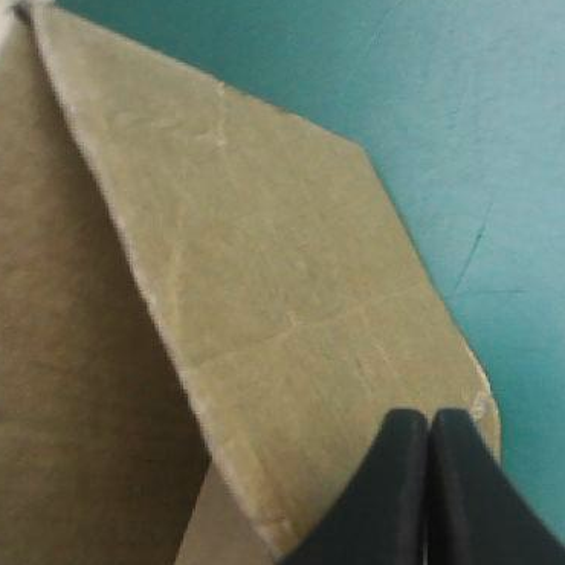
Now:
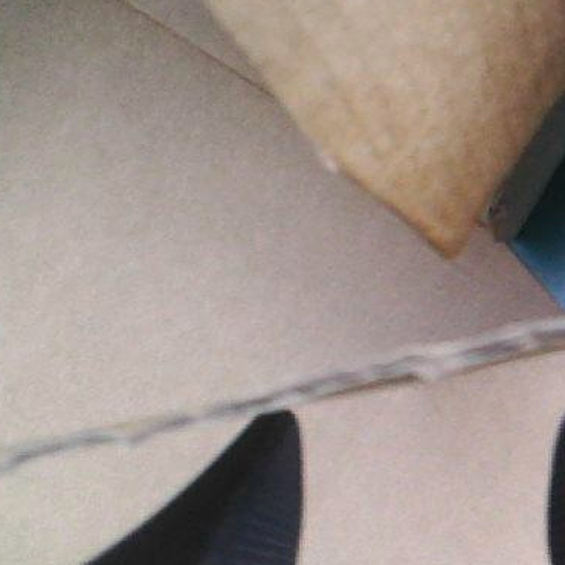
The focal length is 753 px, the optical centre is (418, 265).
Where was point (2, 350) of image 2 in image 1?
out of view
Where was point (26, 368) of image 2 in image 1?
out of view
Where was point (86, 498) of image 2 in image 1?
out of view
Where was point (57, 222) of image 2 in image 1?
out of view
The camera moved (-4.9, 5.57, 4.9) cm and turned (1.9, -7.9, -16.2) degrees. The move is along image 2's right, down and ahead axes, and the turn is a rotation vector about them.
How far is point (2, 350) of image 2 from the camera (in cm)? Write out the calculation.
Same point in image 1: out of view, so can't triangulate
Depth by eye ≈ 27.8 cm
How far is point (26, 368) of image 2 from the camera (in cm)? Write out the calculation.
Same point in image 1: out of view, so can't triangulate
Depth by eye ≈ 27.4 cm
